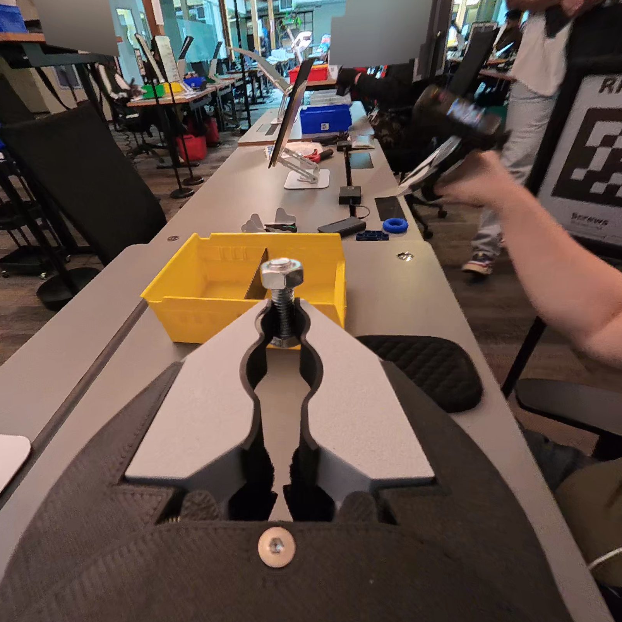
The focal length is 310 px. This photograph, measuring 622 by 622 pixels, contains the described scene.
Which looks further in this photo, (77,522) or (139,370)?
(139,370)

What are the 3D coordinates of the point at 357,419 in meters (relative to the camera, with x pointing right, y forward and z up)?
(0.011, 0.076, -0.027)

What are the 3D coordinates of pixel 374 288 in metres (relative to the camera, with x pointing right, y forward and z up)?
(0.121, 0.621, 0.039)

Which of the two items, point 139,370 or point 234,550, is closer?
point 234,550

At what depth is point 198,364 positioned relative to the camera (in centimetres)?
9.1

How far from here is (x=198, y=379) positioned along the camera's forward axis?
0.086m

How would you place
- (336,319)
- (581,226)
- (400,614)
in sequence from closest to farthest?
(400,614) → (336,319) → (581,226)

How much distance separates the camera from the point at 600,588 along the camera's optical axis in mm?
284

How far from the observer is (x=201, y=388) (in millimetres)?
82

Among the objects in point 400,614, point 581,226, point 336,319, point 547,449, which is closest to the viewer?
point 400,614

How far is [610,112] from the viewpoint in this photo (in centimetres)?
57.7

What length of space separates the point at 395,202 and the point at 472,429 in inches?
32.55

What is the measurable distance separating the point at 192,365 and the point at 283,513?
0.287 m

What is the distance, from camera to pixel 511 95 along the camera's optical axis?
1.535 m

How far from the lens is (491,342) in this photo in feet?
4.933

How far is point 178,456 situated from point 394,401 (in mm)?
54

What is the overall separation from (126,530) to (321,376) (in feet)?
0.184

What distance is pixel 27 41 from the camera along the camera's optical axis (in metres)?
1.640

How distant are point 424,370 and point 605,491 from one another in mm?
209

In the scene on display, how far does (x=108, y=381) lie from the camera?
0.439 meters

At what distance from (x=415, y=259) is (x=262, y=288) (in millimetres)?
349

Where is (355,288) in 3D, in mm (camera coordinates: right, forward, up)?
(83, 623, 41)
